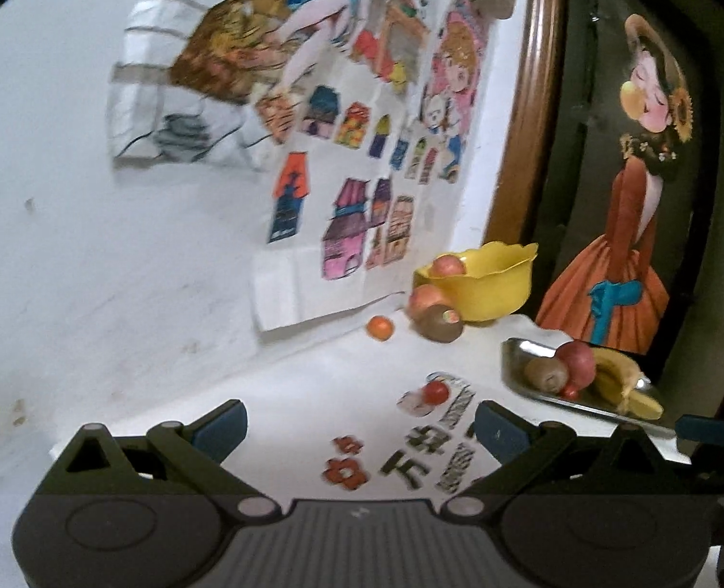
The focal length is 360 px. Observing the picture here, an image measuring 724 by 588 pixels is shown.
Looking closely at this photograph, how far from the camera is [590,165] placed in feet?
2.773

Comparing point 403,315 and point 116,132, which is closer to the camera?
point 116,132

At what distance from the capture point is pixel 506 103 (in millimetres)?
682

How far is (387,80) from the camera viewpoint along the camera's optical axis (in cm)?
35.6

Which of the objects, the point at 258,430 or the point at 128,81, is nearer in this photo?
the point at 128,81

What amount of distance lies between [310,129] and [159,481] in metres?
0.292

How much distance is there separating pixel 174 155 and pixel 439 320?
0.388m

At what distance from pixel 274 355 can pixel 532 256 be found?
1.473 ft

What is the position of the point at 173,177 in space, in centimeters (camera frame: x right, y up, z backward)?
(-12.0, 7.6, -19.7)

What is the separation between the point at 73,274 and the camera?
15.5 centimetres

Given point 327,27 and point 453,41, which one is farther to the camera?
point 453,41

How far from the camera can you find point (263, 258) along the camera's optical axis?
0.296 metres

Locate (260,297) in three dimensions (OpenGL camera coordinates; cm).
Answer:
(-8.7, -0.3, -29.5)

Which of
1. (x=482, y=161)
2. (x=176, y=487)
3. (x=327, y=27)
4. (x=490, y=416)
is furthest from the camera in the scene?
(x=482, y=161)

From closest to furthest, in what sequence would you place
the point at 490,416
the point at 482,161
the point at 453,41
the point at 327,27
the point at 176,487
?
1. the point at 176,487
2. the point at 490,416
3. the point at 327,27
4. the point at 453,41
5. the point at 482,161

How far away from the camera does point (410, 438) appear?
0.278 meters

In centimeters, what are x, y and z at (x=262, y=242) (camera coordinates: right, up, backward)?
(-8.3, 4.4, -29.0)

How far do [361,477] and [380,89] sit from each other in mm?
364

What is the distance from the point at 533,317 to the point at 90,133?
3.569 feet

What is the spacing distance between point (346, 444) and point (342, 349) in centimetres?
16.1

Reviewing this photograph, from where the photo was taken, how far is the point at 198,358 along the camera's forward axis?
0.264 meters

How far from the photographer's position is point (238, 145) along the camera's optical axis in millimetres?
233

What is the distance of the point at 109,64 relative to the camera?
12.6 cm
